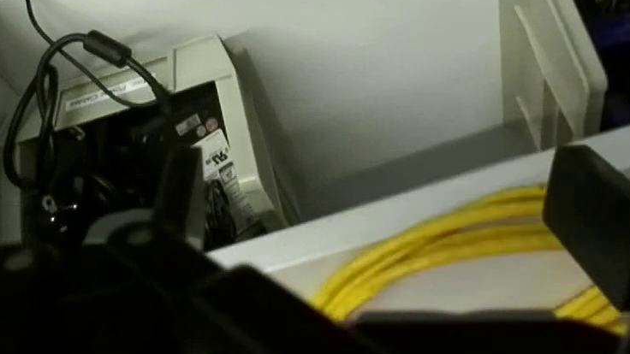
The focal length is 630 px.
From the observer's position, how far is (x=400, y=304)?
0.929 ft

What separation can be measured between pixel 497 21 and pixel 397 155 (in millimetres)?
183

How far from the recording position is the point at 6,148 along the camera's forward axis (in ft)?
1.645

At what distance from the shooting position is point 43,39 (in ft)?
1.753

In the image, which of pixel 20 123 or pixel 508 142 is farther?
pixel 508 142

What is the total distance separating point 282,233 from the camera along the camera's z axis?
10.53 inches

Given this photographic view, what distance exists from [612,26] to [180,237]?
456mm

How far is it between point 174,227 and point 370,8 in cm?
47.3

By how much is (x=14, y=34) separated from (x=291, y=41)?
245mm

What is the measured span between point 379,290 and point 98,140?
339 mm

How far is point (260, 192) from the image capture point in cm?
46.9

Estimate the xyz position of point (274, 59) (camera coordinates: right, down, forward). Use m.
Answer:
(-0.039, -0.113, 0.593)

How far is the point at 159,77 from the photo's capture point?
0.528 m

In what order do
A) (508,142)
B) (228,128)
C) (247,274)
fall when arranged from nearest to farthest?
(247,274) → (228,128) → (508,142)

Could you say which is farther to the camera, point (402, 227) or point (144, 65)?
point (144, 65)

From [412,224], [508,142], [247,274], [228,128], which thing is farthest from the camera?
[508,142]

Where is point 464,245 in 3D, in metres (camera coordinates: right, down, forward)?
(0.056, 0.026, 0.245)

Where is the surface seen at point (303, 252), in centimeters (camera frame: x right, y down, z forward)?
(-0.5, 3.0, 25.6)

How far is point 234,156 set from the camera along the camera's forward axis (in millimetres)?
481

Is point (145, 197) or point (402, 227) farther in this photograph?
point (145, 197)

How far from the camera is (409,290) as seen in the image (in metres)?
0.275

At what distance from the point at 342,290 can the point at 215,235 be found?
0.755 ft

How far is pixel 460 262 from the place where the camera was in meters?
0.247
